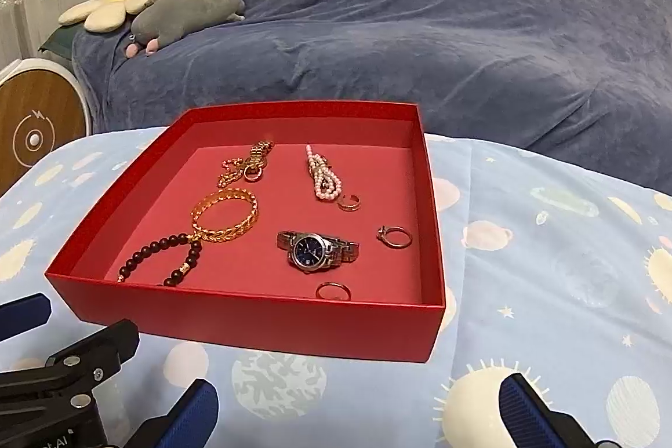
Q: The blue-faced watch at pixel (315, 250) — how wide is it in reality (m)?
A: 0.024 m
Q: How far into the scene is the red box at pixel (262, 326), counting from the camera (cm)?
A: 17.0 cm
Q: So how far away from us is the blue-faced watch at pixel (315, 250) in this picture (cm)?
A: 22.3 cm
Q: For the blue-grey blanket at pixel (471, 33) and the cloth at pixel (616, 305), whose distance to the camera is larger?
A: the blue-grey blanket
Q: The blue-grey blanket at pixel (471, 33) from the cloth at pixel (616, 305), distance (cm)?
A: 89.9 cm
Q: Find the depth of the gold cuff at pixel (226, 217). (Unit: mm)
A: 268 mm
